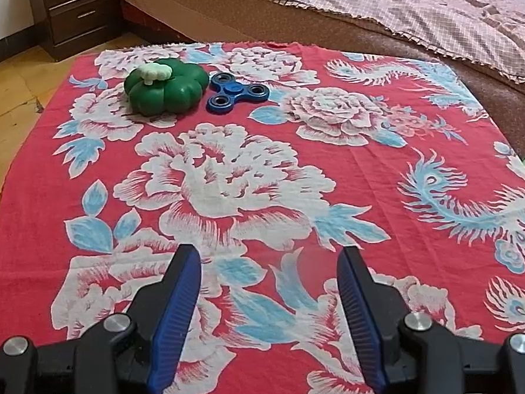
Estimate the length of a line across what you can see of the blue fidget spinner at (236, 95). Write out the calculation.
Real size ≈ 5.9 cm
Opposite edges: (214, 92), (266, 99)
Apparent size = √((266 - 214)² + (99 - 92)²) = 52 px
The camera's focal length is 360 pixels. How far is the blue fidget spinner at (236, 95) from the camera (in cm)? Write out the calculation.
Distance = focal length × real size / apparent size = 360 × 5.9 / 52 = 40.8 cm
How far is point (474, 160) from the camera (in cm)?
35.7
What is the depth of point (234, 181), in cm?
30.8
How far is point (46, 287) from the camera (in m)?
0.214
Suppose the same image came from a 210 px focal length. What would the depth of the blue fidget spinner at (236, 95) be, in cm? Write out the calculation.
Distance = focal length × real size / apparent size = 210 × 5.9 / 52 = 23.8 cm
